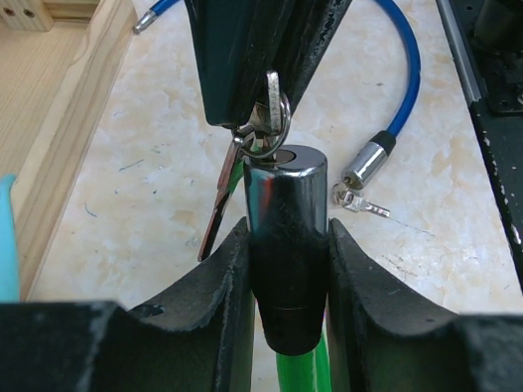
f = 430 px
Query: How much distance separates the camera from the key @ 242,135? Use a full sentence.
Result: The camera sees the key @ 242,135 at a depth of 0.105 m.
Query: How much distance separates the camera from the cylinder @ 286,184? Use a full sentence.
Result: The camera sees the cylinder @ 286,184 at a depth of 0.099 m.
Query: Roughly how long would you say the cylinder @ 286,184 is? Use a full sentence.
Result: The longest side of the cylinder @ 286,184 is approximately 0.058 m.
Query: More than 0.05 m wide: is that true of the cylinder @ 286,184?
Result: no
